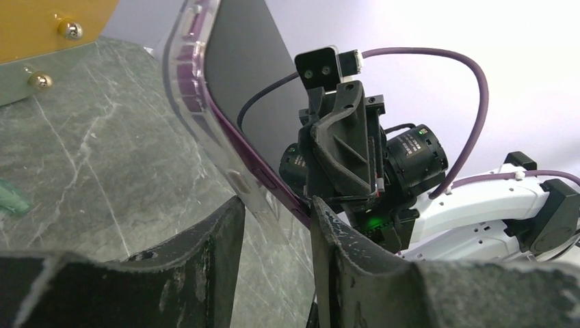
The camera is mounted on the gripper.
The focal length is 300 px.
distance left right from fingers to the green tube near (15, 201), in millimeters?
Probably 265 millimeters to the left.
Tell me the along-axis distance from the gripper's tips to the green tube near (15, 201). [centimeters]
That'd be 7.1 centimeters.
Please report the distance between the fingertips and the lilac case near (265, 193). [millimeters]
roughly 28 millimeters
